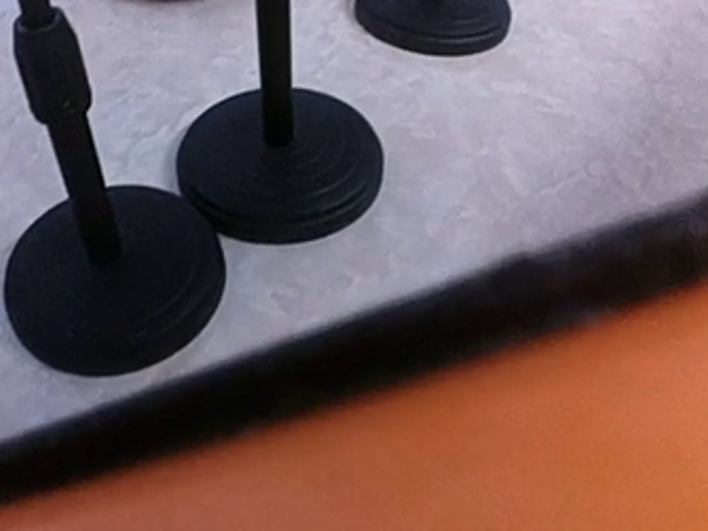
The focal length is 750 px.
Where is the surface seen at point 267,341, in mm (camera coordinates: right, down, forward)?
(-39, 34, 336)

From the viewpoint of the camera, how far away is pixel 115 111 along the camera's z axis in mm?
439

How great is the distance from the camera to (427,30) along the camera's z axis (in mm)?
484

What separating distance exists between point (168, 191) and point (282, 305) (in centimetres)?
10.1

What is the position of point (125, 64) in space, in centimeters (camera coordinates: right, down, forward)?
(-14.9, -13.5, 47.0)

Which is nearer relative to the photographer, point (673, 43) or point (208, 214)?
point (208, 214)

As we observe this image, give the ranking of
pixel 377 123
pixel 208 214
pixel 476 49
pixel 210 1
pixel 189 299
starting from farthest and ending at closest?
pixel 210 1 → pixel 476 49 → pixel 377 123 → pixel 208 214 → pixel 189 299

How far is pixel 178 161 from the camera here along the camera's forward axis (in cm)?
39.1

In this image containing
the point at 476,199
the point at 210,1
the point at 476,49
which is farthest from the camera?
the point at 210,1

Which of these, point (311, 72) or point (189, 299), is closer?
point (189, 299)

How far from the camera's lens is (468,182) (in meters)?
0.410

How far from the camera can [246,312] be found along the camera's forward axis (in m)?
0.346

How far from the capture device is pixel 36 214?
1.249ft

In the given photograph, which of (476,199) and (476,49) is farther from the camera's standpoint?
(476,49)

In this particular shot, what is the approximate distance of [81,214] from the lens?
1.013 ft

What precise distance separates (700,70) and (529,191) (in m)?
0.216

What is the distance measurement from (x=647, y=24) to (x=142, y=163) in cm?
40.0

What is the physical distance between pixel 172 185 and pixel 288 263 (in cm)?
8.6

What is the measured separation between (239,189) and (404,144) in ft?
0.347

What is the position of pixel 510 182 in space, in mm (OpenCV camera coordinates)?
(87, -46, 411)

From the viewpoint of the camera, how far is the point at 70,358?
1.034ft

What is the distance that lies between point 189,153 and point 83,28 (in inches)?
7.43

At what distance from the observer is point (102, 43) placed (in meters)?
0.488
